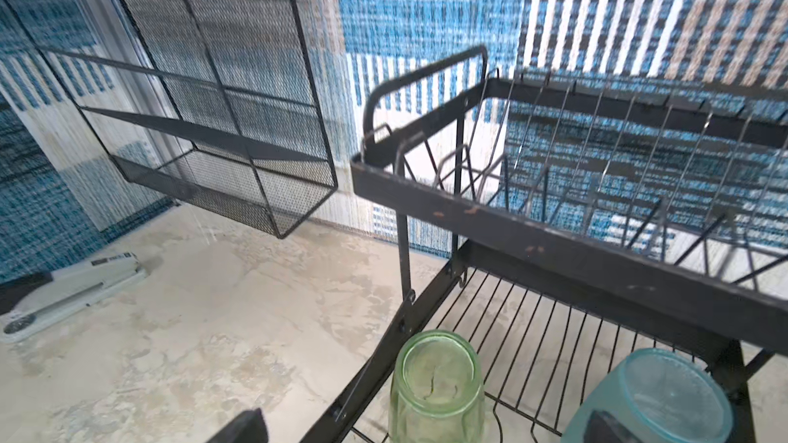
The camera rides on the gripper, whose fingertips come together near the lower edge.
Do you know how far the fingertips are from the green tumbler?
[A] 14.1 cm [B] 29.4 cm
A

